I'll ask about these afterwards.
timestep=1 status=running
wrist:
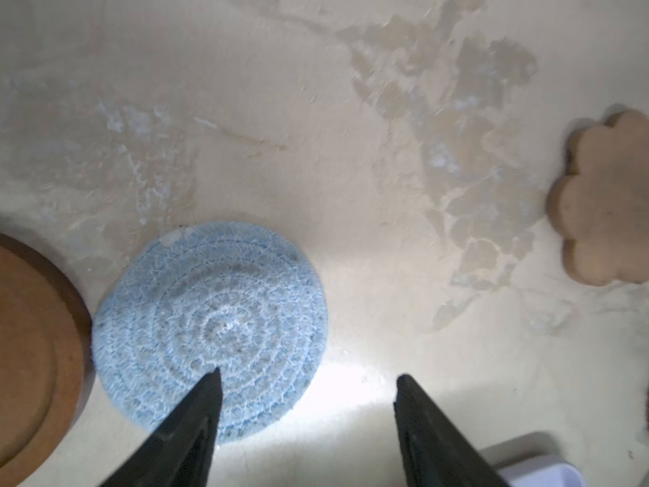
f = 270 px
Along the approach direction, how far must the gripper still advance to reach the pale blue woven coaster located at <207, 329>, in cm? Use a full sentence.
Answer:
The pale blue woven coaster located at <207, 329> lies ahead of the gripper tips, along the gripper axis, by 3.7 centimetres.
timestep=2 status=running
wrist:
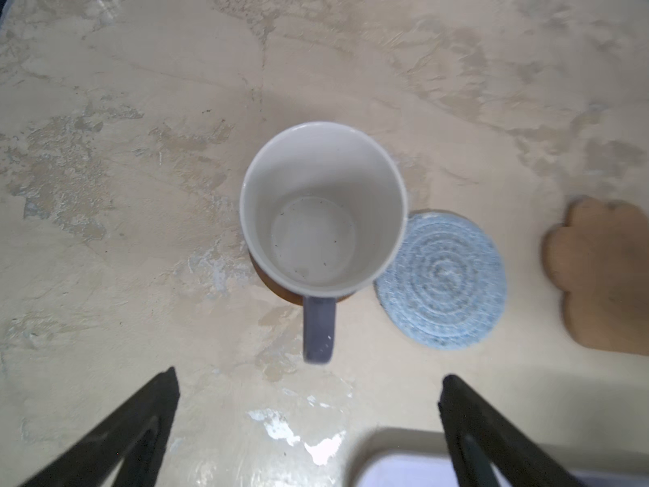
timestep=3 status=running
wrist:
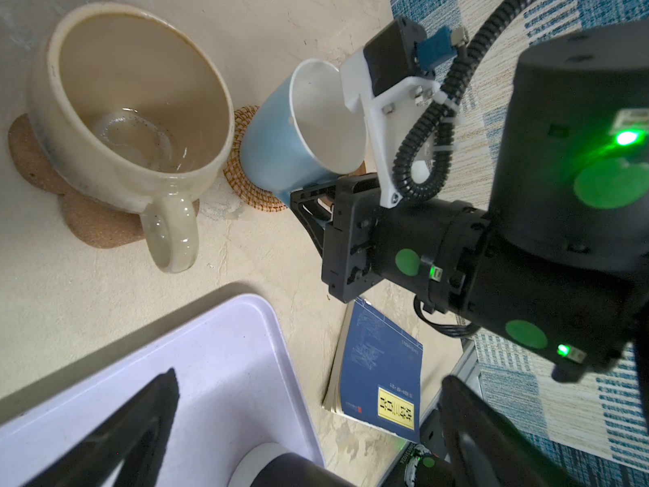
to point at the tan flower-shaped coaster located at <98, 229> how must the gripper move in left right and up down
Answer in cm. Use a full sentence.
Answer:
Relative to where the gripper currently aims, the tan flower-shaped coaster located at <98, 229> lies 14.4 centimetres to the left and 0.5 centimetres up.
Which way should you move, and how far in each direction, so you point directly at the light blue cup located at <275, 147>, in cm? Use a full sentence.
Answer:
In its own frame, the gripper should go toward the light blue cup located at <275, 147> by 2.3 centimetres to the left and 5.0 centimetres up.
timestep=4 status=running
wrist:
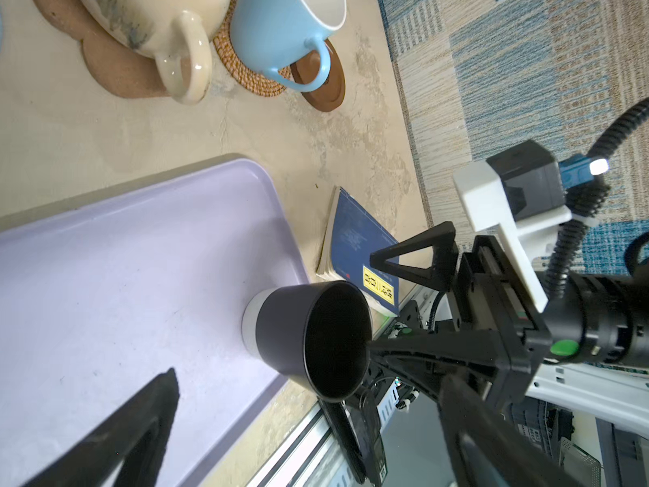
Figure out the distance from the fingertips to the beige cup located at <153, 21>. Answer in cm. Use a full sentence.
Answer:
Distance from the claw tips to the beige cup located at <153, 21> is estimated at 22.2 centimetres.
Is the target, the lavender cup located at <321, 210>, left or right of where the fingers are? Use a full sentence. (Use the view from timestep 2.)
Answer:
Relative to the gripper, the lavender cup located at <321, 210> is on the right.
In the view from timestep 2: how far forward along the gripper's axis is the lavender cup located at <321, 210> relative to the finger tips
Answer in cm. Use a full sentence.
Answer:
Along where the gripper points, the separation between its tips and the lavender cup located at <321, 210> is 15.4 centimetres.
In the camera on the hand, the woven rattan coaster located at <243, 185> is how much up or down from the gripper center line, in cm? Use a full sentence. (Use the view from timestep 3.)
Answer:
The end-effector-frame vertical offset from the gripper line to the woven rattan coaster located at <243, 185> comes out to 0.7 centimetres up.
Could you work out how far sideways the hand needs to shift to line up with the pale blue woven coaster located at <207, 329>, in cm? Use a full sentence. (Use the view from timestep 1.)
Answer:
Relative to the jaws, the side-to-side position of the pale blue woven coaster located at <207, 329> is 4.7 centimetres to the left.
